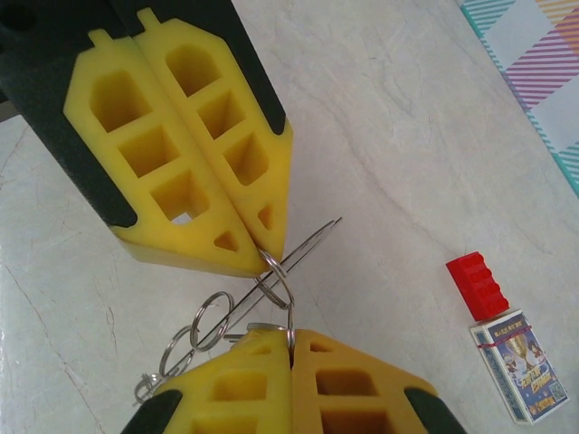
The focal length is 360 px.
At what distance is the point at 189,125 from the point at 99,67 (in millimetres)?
21

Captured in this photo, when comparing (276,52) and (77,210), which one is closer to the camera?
(77,210)

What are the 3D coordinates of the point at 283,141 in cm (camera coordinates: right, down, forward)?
(0.0, -2.0, 9.2)

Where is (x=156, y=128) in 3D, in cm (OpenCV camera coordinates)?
(-2.8, -2.0, 7.7)

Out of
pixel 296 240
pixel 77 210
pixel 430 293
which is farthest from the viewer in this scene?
pixel 430 293

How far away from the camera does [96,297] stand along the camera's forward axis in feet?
0.840

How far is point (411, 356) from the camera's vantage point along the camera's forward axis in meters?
0.316

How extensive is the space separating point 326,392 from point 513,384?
333 millimetres

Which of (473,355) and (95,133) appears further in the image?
(473,355)

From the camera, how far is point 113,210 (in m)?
0.074

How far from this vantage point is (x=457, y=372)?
32.4 centimetres

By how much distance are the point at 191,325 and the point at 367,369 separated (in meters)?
0.217

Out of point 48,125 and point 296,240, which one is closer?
point 48,125

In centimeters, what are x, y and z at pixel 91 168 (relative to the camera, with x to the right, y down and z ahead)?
(-3.9, -1.0, 7.2)

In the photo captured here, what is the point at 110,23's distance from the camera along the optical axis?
0.246 ft

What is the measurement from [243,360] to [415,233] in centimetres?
34.0

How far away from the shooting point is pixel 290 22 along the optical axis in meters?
0.468

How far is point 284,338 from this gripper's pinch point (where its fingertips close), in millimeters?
11

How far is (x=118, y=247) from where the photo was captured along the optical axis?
276 mm

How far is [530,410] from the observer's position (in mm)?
310

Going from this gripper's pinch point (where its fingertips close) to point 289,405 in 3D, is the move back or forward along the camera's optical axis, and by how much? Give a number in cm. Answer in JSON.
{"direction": "back", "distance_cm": 3.4}

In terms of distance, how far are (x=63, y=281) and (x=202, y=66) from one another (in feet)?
0.765

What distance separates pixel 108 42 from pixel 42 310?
235 millimetres

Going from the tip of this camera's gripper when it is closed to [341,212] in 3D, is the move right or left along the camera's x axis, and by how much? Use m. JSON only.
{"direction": "right", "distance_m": 0.055}

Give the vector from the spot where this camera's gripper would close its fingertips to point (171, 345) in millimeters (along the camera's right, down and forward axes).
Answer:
(-84, 58, 164)

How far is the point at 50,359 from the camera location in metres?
0.232

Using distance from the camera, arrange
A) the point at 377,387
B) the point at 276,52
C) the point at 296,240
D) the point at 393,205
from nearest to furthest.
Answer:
the point at 377,387 < the point at 296,240 < the point at 393,205 < the point at 276,52
